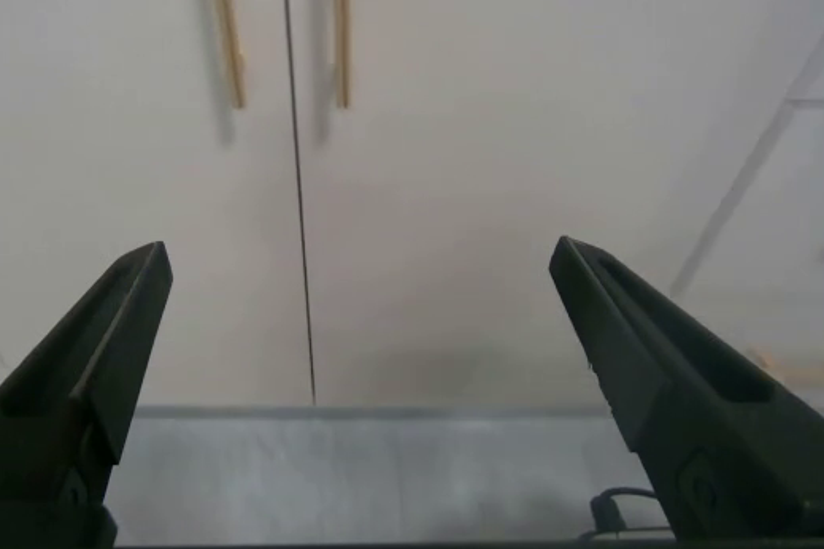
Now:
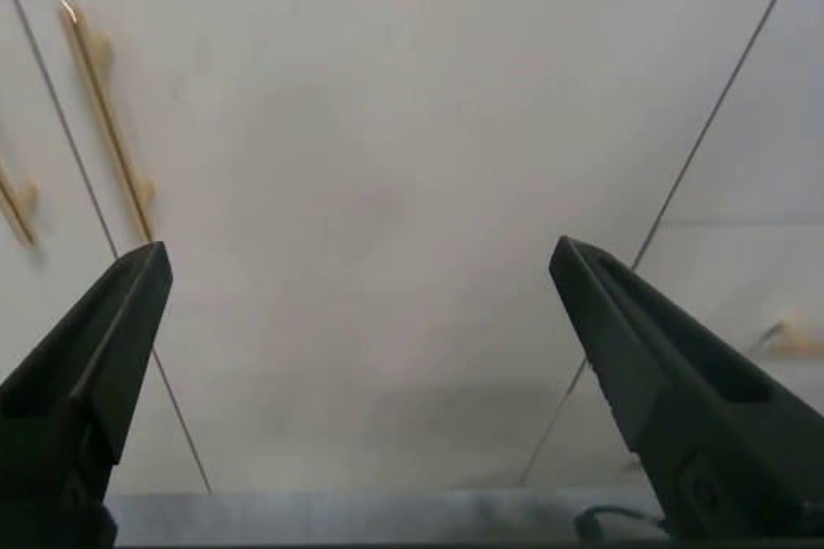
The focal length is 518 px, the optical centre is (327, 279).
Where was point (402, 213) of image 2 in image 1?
[566, 92]
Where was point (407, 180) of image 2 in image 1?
[577, 58]
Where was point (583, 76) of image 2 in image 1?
out of view
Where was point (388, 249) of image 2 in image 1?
[545, 130]
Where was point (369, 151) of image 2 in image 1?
[553, 28]
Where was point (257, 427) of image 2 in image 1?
[380, 328]
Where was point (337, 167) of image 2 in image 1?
[522, 43]
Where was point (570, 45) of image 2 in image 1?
out of view
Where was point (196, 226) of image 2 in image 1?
[387, 101]
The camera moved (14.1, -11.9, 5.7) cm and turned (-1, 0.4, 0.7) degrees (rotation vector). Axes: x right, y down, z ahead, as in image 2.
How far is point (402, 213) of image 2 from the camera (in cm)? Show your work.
Same point in image 1: (566, 92)
Lens distortion: small
With the camera's turn undone = (566, 92) rotated by (1, -0.4, -0.7) degrees = (561, 79)
Disparity in x = 561 - 402 = 159 px
Pixels from centre = 561 - 327 = 234 px
Depth = (focal length * move right - pixels from centre * move ahead) / disparity = (518 * 14.1 - 234 * 5.7) / 159 = (7303.8 - 1333.8) / 159 = 5970 / 159 = 37.5 cm
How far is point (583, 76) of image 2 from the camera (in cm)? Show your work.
Same point in image 1: out of view, so can't triangulate
Depth: about 29.9 cm
